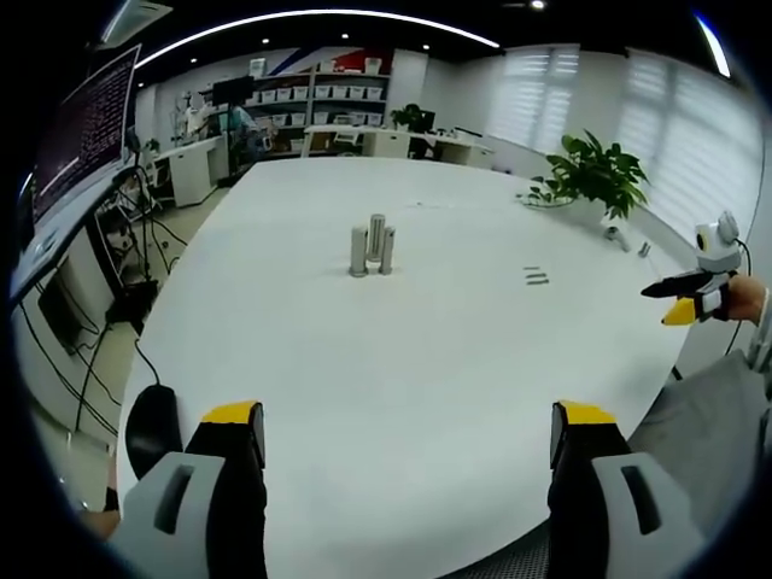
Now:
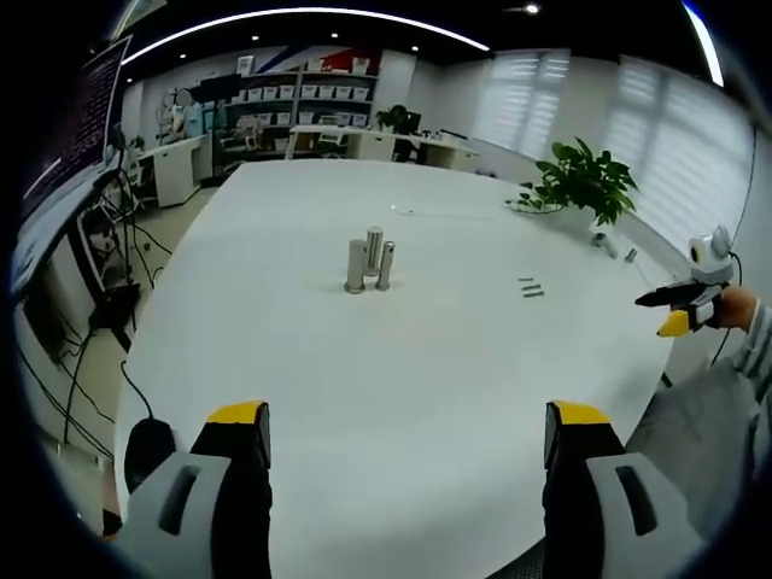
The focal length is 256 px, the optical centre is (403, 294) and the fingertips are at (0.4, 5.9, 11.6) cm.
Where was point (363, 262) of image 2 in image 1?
[365, 247]
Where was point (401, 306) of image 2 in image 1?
[403, 292]
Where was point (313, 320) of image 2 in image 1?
[315, 301]
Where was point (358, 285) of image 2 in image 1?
[361, 269]
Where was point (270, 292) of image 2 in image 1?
[277, 277]
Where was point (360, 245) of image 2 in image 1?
[362, 231]
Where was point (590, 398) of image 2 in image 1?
[596, 393]
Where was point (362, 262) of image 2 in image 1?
[364, 247]
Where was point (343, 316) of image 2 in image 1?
[345, 301]
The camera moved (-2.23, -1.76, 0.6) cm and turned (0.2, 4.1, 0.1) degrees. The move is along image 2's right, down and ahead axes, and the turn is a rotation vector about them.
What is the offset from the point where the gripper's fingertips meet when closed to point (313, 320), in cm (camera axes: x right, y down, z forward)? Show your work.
Same point in image 1: (315, 301)
Lens distortion: small
Corrected for the turn = (315, 301) rotated by (-0.2, -4.1, -0.1) degrees = (294, 302)
Disparity in x = 294 − 313 = -19 px
Pixels from centre = 294 − 403 = -109 px
Depth = (focal length × move right − pixels from centre × move ahead) ÷ disparity = (256 × (-2.23) − (-109) × 0.6) ÷ (-19) = (-570.88 − (-65.4)) ÷ (-19) = -505.48 ÷ (-19) = 26.6 cm
Right of the camera ≈ -9.9 cm
Down from the camera ≈ 2.8 cm
Offset = (right, down, depth) − fingertips = (-9.9, 2.8, 26.6) − (0.4, 5.9, 11.6) = (-10.3, -3.1, 15.0) cm
Would closing now pinch that exact spot? no
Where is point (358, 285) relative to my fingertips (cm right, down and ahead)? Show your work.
Same point in image 1: (361, 269)
Lens distortion: too large to triangulate
Depth ≈ 30.9 cm
Right of the camera = (x − centre x) × depth ÷ focal length = (358 − 403) × 30.9 ÷ 256 = -5.4 cm
Down from the camera = (y − centre y) × depth ÷ focal length = (285 − 294) × 30.9 ÷ 256 = -1.1 cm
Offset = (right, down, depth) − fingertips = (-5.4, -1.1, 30.9) − (0.4, 5.9, 11.6) = (-5.8, -7.0, 19.3) cm
Would closing now pinch that exact spot? no
